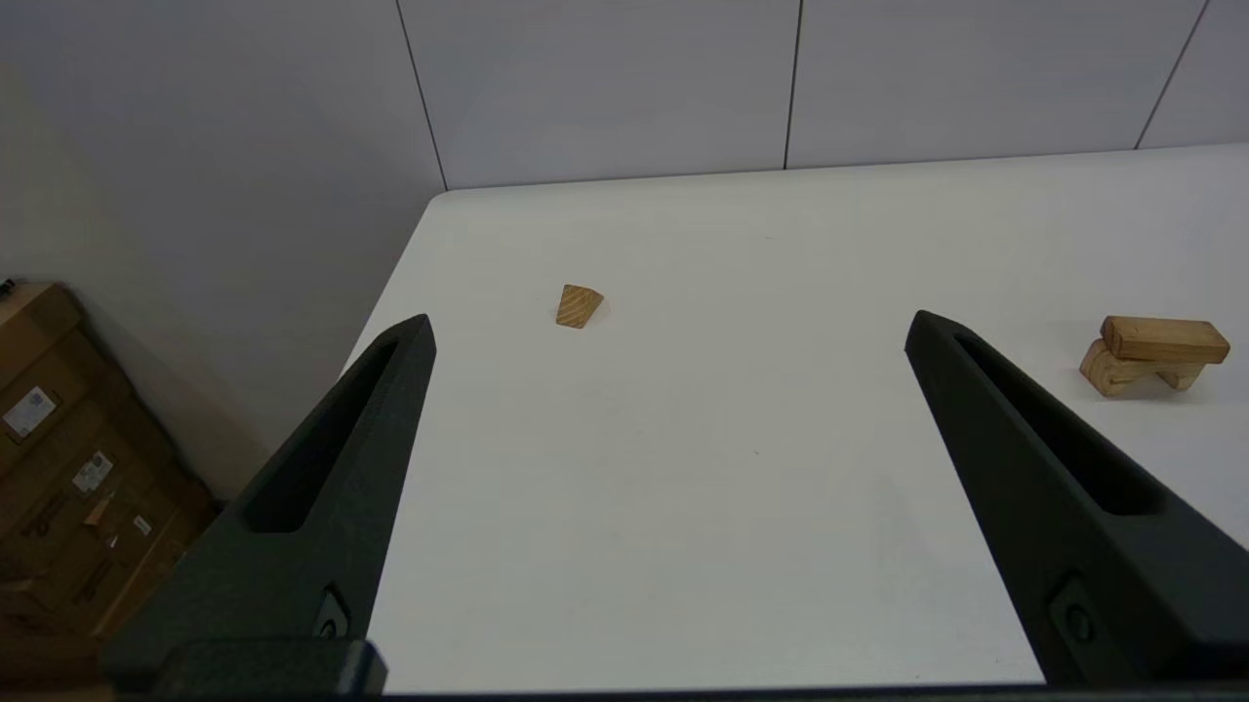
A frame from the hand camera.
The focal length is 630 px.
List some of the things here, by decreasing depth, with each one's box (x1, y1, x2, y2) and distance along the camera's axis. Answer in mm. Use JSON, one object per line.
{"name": "brown cardboard box", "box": [95, 511, 200, 638], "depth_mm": 1137}
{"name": "brown cardboard box", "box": [0, 521, 157, 635], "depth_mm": 929}
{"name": "brown cardboard box", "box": [0, 448, 133, 580], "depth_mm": 889}
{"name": "brown cardboard box", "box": [0, 331, 109, 475], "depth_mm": 842}
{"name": "brown cardboard box", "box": [0, 284, 81, 389], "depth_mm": 838}
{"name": "brown cardboard box", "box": [0, 369, 130, 535], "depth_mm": 834}
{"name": "small wooden block", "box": [556, 285, 604, 329], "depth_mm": 525}
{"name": "small wooden block", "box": [1080, 338, 1204, 397], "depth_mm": 421}
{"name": "small wooden block", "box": [1102, 316, 1230, 364], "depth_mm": 406}

